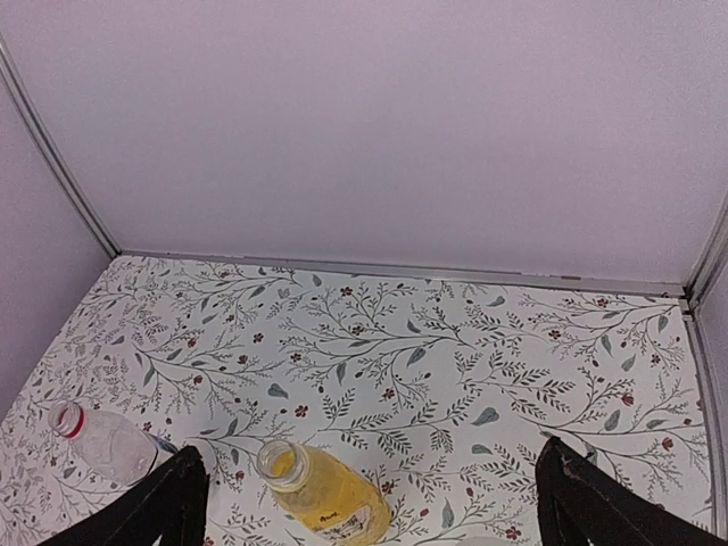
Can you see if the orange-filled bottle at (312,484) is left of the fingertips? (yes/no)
Yes.
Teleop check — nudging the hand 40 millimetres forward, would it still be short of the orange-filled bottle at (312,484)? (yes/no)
Yes.
